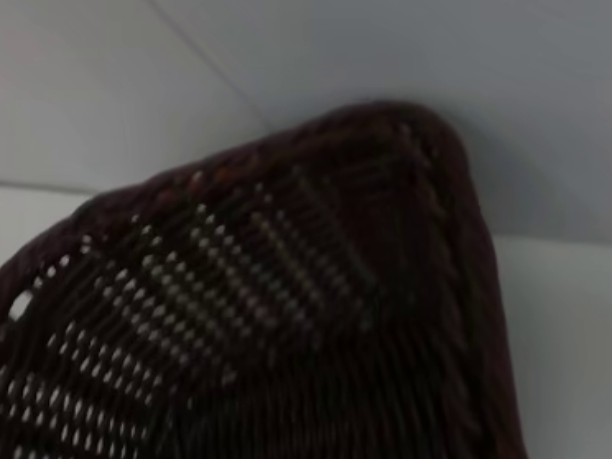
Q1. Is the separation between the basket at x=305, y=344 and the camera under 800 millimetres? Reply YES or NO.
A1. YES

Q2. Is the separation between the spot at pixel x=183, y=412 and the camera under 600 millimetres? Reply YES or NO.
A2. YES

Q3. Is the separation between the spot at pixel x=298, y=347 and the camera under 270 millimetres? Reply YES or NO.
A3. NO

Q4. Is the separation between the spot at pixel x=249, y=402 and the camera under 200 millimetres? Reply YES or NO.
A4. NO

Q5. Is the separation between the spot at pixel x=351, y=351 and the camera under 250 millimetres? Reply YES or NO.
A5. NO

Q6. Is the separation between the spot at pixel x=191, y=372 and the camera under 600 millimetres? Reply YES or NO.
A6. YES

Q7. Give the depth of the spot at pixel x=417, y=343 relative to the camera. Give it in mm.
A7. 387

